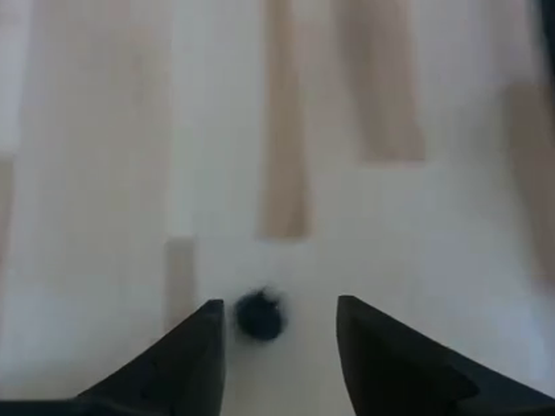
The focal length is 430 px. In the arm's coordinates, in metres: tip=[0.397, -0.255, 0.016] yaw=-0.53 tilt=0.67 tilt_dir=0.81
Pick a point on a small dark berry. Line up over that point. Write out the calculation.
Small dark berry: at (260, 317)
Where the gripper would land: (265, 323)
Error right in the image ~ -0.001 m
Error up in the image ~ 0.002 m
Image right, in the arm's axes = (cos(yaw), sin(yaw)) = (cos(-0.53), sin(-0.53)) = (0.863, -0.506)
Image up, in the arm's axes = (-sin(yaw), cos(yaw)) = (0.506, 0.863)
Move = error right * image right + error up * image up = -0.001 * (0.863, -0.506) + 0.002 * (0.506, 0.863) = (0.000, 0.002) m
New position = tip + move = (0.397, -0.255) + (0.000, 0.002) = (0.397, -0.253) m
Distance to move = sqrt(0.000**2 + 0.002**2) = 0.002 m
Already lined up (within 0.02 m)? 0.002 < 0.02, so yes
